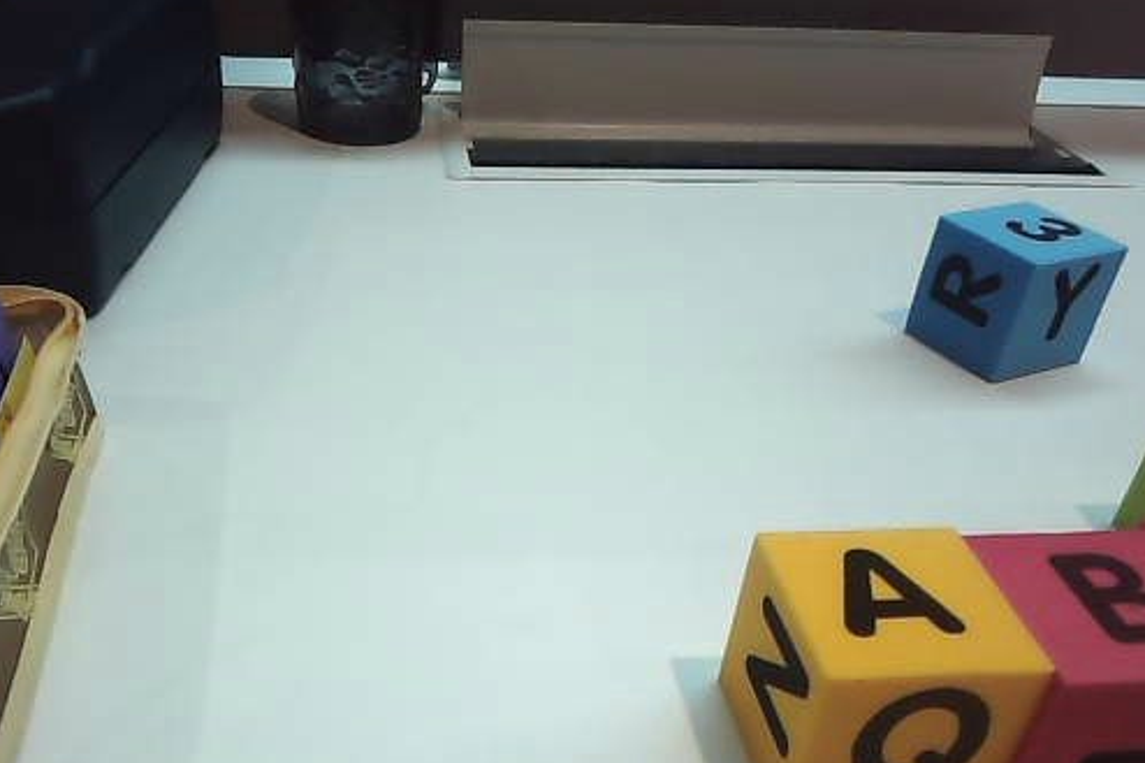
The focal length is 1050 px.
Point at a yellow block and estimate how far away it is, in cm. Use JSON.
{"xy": [886, 676], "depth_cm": 21.9}
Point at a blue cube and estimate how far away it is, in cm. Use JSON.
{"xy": [1014, 281], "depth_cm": 40.0}
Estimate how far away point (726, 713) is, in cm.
27.6
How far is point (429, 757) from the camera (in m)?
0.261
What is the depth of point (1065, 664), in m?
0.224
